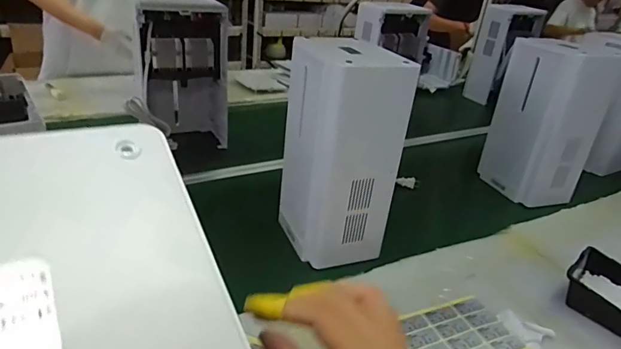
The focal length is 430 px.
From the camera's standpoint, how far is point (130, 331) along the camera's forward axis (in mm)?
154

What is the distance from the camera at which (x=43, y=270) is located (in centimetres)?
16.0

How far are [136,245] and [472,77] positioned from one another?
1736 mm

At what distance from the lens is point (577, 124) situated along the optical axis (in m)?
0.933

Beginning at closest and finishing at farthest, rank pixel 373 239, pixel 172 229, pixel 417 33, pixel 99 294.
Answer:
pixel 99 294
pixel 172 229
pixel 373 239
pixel 417 33

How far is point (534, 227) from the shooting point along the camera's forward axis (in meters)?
0.871

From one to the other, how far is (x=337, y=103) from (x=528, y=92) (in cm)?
57.8

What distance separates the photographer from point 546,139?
3.085 ft

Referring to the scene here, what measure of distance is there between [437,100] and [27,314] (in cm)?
180.4

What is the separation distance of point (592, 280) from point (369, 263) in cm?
39.7

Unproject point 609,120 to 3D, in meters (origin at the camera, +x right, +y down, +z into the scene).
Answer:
(0.775, -0.140, 1.126)

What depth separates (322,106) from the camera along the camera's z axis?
63.8 centimetres

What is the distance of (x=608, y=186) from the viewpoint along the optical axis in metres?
1.148

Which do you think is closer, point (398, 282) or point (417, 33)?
point (398, 282)

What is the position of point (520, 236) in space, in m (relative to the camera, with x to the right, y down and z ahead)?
(0.390, 0.116, 0.804)

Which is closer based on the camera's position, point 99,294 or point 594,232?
point 99,294

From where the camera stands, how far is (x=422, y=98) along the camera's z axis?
6.071ft

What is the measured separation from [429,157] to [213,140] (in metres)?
0.947

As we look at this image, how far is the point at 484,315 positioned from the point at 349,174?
298 millimetres

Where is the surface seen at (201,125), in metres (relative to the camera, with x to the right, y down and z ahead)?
(-0.296, -0.134, 1.177)

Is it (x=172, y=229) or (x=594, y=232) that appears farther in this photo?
(x=594, y=232)

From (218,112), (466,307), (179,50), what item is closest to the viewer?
(466,307)

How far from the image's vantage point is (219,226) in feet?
3.313
